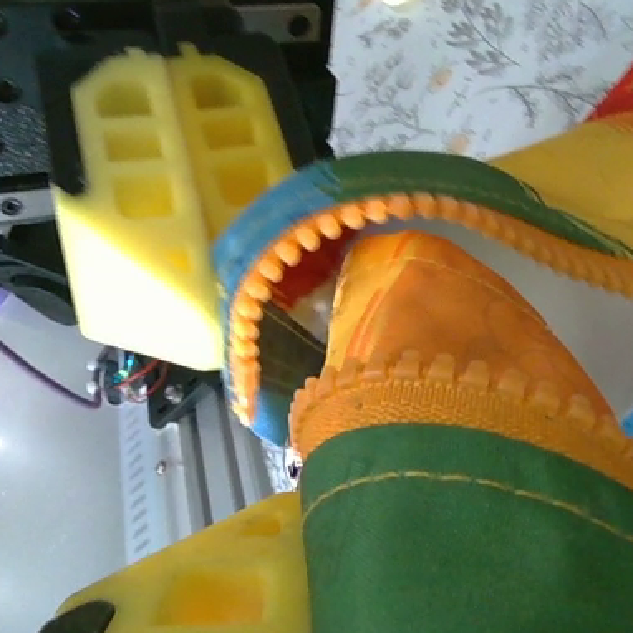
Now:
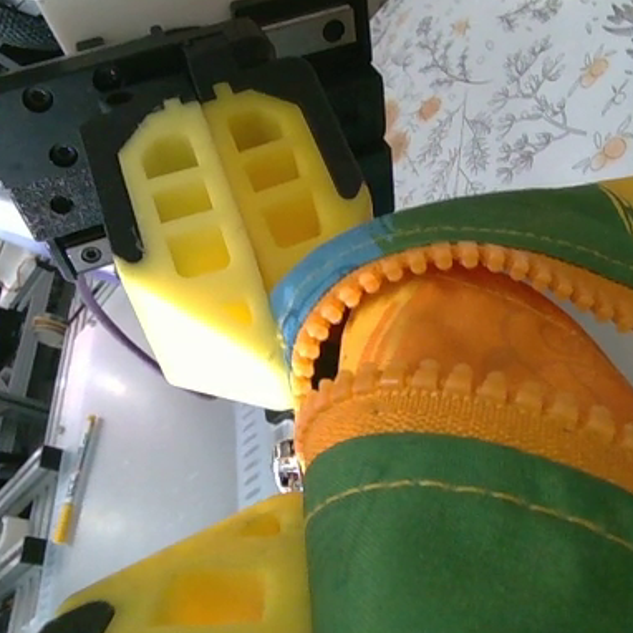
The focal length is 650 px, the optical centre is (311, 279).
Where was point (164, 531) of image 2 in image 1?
[47, 555]
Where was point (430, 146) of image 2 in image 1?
hidden
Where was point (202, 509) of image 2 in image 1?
[87, 526]
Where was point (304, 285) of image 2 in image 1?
moved
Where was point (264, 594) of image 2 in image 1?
on the gripper
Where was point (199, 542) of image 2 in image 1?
on the gripper
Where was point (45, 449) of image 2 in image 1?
out of view
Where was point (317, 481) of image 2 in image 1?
on the gripper
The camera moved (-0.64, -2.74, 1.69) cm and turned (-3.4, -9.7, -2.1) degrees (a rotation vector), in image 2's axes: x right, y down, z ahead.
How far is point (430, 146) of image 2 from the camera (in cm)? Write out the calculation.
In image 1: hidden, so can't triangulate
Estimated depth ≈ 44.8 cm
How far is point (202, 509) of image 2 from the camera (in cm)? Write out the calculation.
In image 1: (87, 526)
Lens distortion: small
With the camera's turn undone = (87, 526) rotated by (3.4, 9.7, 2.1) degrees = (200, 467)
Disparity in y = 467 - 509 = -42 px
Pixels from centre = 467 - 279 = 188 px
Depth = (focal length * move down - pixels from centre * move ahead) / disparity = (650 * (-2.74) - 188 * 1.69) / (-42) = (-1781 - 317.72) / (-42) = -2098.72 / (-42) = 50.0 cm
